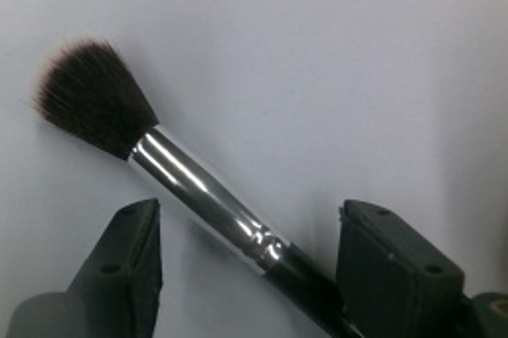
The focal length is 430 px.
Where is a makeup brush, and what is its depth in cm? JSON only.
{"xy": [91, 103], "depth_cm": 10.1}
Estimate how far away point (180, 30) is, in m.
0.125
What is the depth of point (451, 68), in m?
0.121
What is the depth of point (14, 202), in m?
0.127
